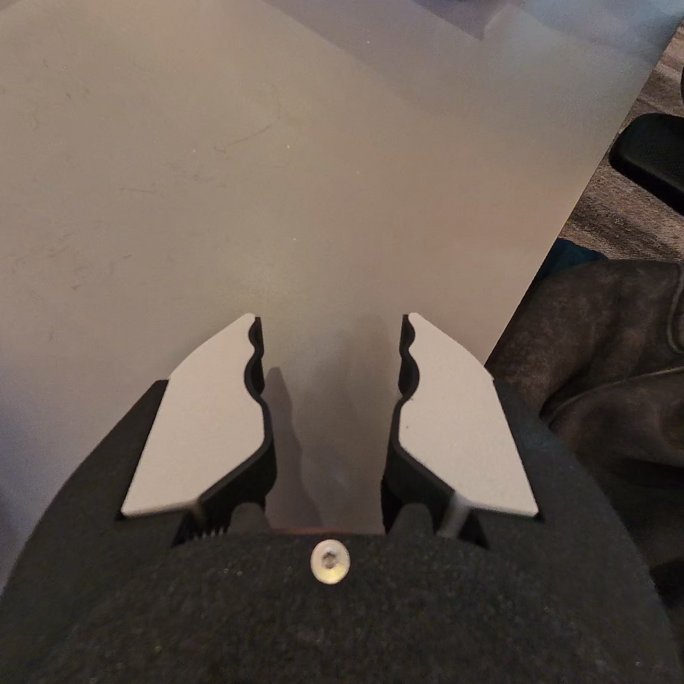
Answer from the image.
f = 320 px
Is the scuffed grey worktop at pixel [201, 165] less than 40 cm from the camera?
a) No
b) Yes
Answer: b
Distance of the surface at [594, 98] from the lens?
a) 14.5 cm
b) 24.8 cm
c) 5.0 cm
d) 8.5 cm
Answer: b
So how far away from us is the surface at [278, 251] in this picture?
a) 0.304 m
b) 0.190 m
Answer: b
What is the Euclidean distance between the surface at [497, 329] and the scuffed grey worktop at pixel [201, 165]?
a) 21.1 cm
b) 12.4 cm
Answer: a
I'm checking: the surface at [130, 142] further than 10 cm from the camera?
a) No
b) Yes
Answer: b
